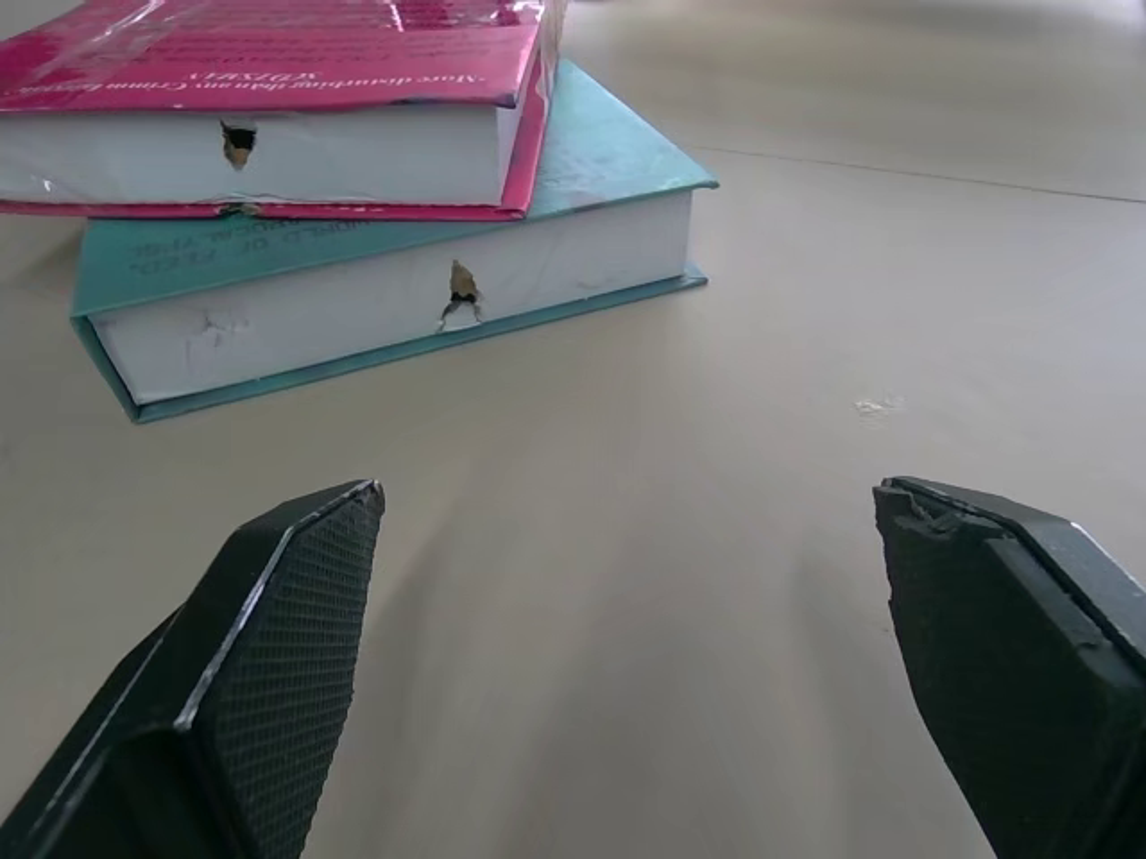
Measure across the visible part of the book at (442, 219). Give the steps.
Real size ≈ 16.5 cm
Endpoints: (74, 311), (689, 158)
Apparent size = sqrt((689 - 74)^2 + (311 - 158)^2) = 634 px
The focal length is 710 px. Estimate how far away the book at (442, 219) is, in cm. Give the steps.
Depth = focal length * real size / apparent size = 710 * 16.5 / 634 = 18.5 cm
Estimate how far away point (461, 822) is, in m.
0.108
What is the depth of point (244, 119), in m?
0.170
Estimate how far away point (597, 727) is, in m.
0.120
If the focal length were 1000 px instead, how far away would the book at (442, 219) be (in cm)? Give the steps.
Depth = focal length * real size / apparent size = 1000 * 16.5 / 634 = 26.0 cm
